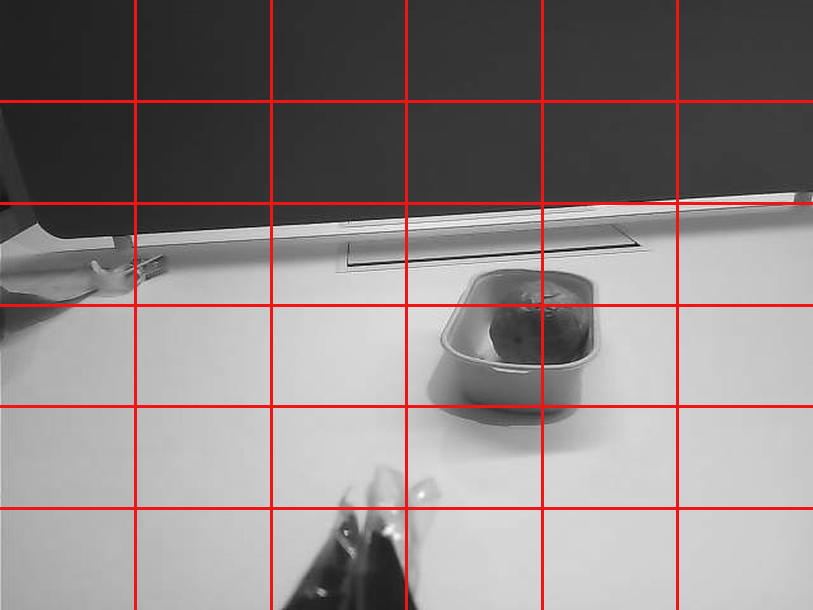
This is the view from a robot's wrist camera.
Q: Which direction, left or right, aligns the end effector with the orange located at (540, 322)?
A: right
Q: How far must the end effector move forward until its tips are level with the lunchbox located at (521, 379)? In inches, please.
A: 9.8 inches
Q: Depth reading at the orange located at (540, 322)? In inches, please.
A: 16.5 inches
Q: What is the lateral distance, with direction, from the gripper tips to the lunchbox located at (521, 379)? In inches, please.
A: 3.0 inches right
